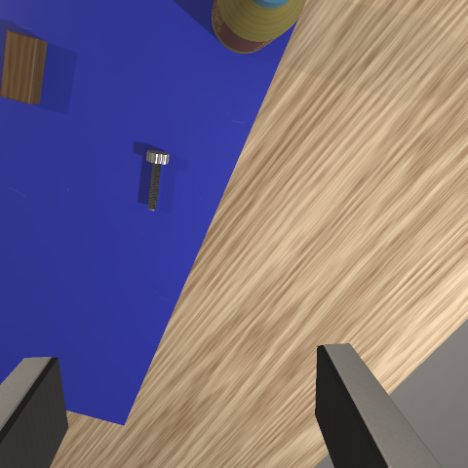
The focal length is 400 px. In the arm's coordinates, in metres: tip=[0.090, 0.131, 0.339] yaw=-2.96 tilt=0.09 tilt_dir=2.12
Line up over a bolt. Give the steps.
Bolt: at (155, 174)
Spot straight below the gripper: (193, 179)
Offset right in the picture ≈ -0.033 m
Offset up in the picture ≈ 0.009 m
Picture right, in the arm's axes = (cos(yaw), sin(yaw)) = (cos(-2.96), sin(-2.96)) = (-0.984, -0.181)
Picture up, in the arm's axes = (-sin(yaw), cos(yaw)) = (0.181, -0.984)
Move = offset right × picture right + offset up × picture up = -0.033 × (-0.984, -0.181) + 0.009 × (0.181, -0.984) = (0.034, -0.003) m
New position = tip + move = (0.090, 0.131) + (0.034, -0.003) = (0.124, 0.128) m
Distance to move = √(0.034² + (-0.003)²) = 0.034 m
Lined up already (within 0.02 m)? 0.034 ≥ 0.02, so no
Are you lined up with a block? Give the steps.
Block: at (22, 67)
Spot straight below the gripper: (193, 179)
Offset right in the picture ≈ -0.124 m
Offset up in the picture ≈ 0.096 m
Picture right, in the arm's axes = (cos(yaw), sin(yaw)) = (cos(-2.96), sin(-2.96)) = (-0.984, -0.181)
Picture up, in the arm's axes = (-sin(yaw), cos(yaw)) = (0.181, -0.984)
Move = offset right × picture right + offset up × picture up = -0.124 × (-0.984, -0.181) + 0.096 × (0.181, -0.984) = (0.139, -0.072) m
New position = tip + move = (0.090, 0.131) + (0.139, -0.072) = (0.229, 0.059) m
Distance to move = √(0.139² + (-0.072)²) = 0.157 m
Lined up (within 0.02 m)? 0.157 ≥ 0.02, so no
